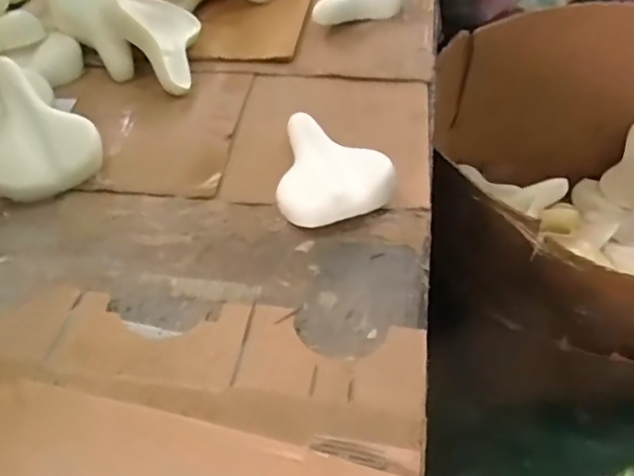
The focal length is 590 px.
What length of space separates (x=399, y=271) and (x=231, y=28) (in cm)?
76.0

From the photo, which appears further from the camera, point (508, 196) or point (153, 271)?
point (508, 196)

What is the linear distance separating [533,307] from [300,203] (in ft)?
1.998

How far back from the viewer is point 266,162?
3.392ft

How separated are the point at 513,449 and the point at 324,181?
38.64 inches

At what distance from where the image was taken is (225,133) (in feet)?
3.579

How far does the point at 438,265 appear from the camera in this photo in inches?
49.99

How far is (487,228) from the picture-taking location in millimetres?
1182

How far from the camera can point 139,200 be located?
0.979m

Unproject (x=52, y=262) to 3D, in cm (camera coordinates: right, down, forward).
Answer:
(-39.9, 3.7, 89.2)

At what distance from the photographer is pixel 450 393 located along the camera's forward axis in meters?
1.432

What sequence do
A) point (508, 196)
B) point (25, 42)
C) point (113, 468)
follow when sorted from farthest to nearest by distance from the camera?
point (508, 196), point (25, 42), point (113, 468)

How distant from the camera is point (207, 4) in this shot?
1.355 metres

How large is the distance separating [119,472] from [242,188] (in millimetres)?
518

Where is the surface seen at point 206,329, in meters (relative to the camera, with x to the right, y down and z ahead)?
(-0.143, 0.119, 0.764)

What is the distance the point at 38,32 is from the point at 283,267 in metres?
0.825

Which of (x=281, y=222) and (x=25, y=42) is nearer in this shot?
(x=281, y=222)

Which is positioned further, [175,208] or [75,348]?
[175,208]

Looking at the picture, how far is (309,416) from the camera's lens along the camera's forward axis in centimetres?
67.2

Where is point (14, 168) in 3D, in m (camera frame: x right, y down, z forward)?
(-0.504, -0.115, 0.988)

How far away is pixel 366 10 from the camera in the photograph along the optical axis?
140.7 cm

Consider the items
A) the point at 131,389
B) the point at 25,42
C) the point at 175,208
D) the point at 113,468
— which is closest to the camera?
the point at 113,468

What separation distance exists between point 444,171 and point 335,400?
0.599m
